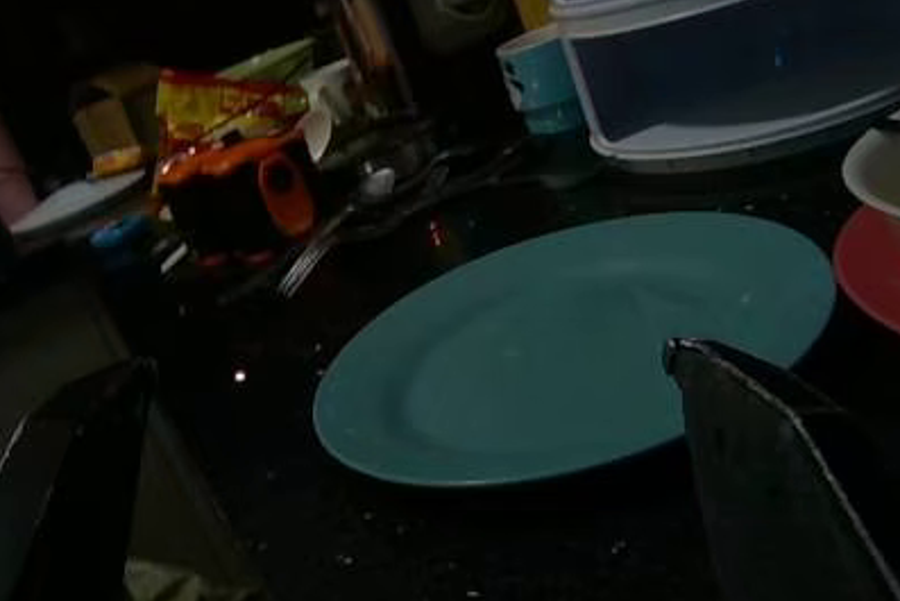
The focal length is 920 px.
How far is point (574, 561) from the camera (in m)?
0.270
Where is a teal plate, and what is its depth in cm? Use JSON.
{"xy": [513, 370], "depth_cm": 39.7}
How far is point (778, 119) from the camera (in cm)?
53.7
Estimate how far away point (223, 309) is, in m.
0.660
